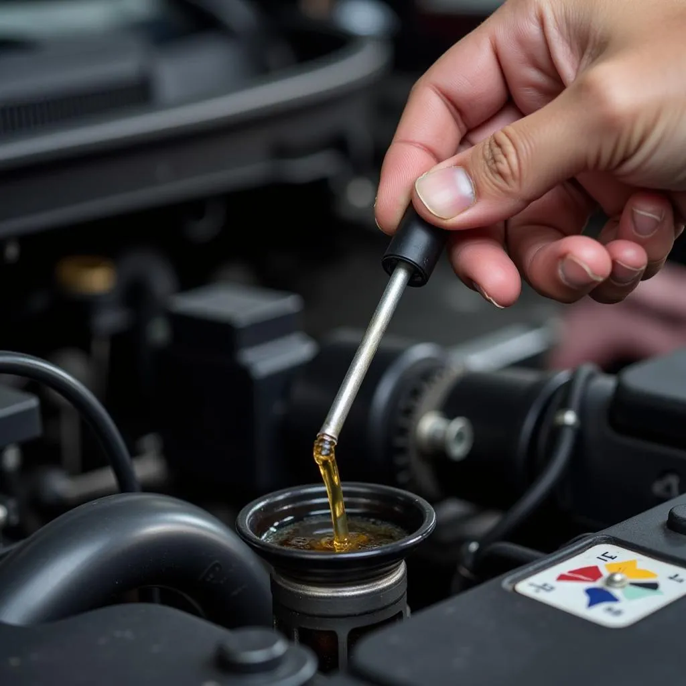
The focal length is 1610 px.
Input: Say the depth of the plastic connector near (415, 248). Roughly is fine. Tell me briefly.
Output: The plastic connector near (415, 248) is at a depth of 53 cm.
Input: Say the depth of the black wire near (544, 476). Roughly is fine. Tell me briefly.
Output: The black wire near (544, 476) is at a depth of 59 cm.
Input: Say the depth of the metal dipstick rod. Roughly is fine. Tell me briefly.
Output: The metal dipstick rod is at a depth of 53 cm.
Input: Say the depth of pixel (398, 575). Roughly is fine. Tell me briefly.
Output: Pixel (398, 575) is at a depth of 48 cm.
Input: Say the depth of pixel (464, 511). Roughly is fine. Tell me briefly.
Output: Pixel (464, 511) is at a depth of 74 cm.
